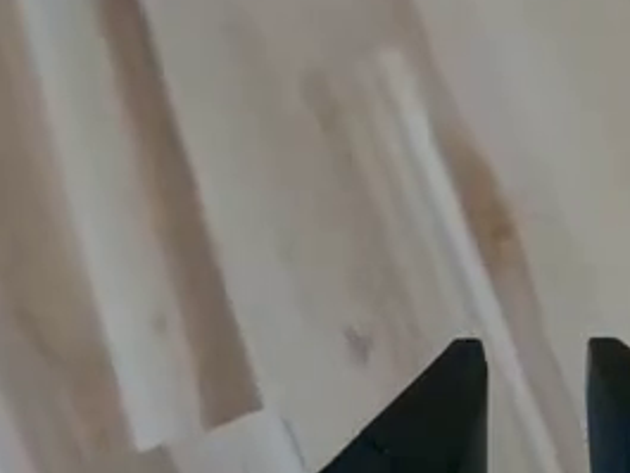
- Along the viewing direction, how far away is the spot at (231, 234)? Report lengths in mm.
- 288 mm
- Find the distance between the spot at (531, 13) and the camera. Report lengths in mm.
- 291 mm
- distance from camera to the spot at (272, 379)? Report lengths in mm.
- 273 mm
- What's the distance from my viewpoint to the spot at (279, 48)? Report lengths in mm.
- 303 mm
